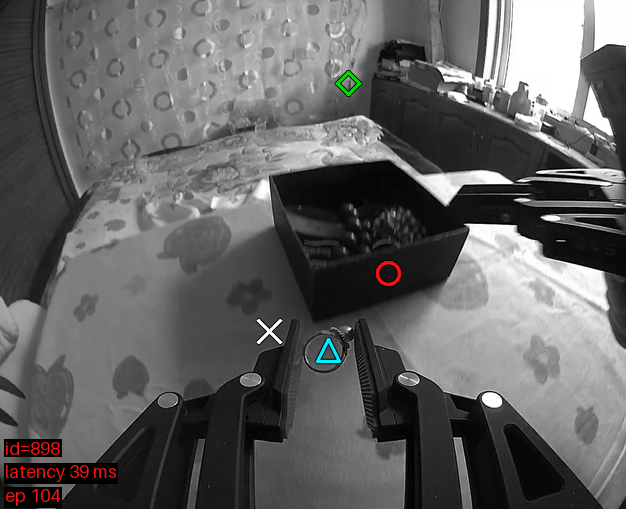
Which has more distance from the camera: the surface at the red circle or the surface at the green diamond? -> The surface at the green diamond.
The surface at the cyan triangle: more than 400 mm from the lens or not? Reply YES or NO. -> NO.
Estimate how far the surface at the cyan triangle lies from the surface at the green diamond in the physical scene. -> About 2202 mm.
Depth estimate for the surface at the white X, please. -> About 190 mm.
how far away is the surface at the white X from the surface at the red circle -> About 93 mm.
